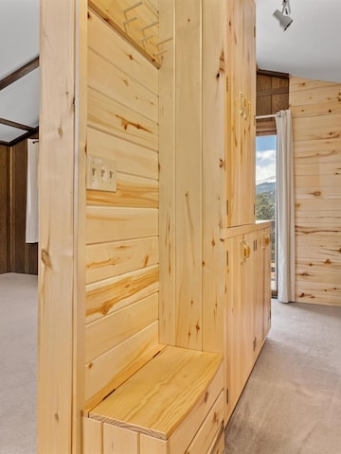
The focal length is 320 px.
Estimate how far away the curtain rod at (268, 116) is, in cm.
383.4
